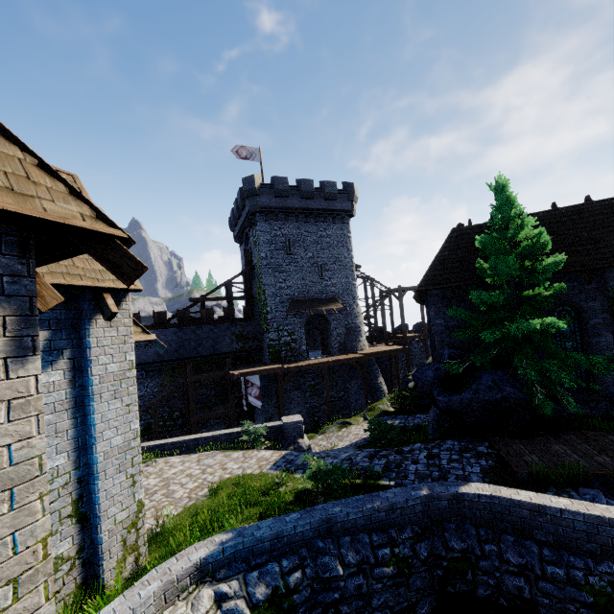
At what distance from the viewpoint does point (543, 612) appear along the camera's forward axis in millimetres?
5844

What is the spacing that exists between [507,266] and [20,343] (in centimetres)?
1300

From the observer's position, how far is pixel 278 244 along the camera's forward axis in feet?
94.3

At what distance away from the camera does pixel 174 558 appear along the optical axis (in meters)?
5.79

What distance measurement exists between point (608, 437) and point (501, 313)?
16.7ft

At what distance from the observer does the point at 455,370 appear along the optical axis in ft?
37.2

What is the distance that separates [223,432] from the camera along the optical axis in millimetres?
15000

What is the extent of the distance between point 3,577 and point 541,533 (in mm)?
8616

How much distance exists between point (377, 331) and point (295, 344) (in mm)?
12837

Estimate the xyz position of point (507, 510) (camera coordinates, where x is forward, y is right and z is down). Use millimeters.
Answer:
(6652, 4334, 4418)

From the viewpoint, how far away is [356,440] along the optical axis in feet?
56.2

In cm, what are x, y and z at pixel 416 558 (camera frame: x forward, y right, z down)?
(658, 236, 540)

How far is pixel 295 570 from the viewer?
6090 millimetres

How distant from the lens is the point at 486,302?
37.8 feet

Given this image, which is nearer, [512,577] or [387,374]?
[512,577]

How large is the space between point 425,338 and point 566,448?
27833 mm

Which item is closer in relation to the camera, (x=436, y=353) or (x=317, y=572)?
(x=317, y=572)

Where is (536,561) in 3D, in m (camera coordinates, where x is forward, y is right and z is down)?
(6.11, 4.57, 5.07)

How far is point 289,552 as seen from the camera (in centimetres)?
630

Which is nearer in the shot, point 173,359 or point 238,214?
point 173,359

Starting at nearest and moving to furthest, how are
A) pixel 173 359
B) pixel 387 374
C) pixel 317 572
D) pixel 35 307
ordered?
1. pixel 35 307
2. pixel 317 572
3. pixel 173 359
4. pixel 387 374

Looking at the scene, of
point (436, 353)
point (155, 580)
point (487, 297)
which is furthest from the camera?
point (436, 353)

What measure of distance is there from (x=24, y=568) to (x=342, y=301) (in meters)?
28.7
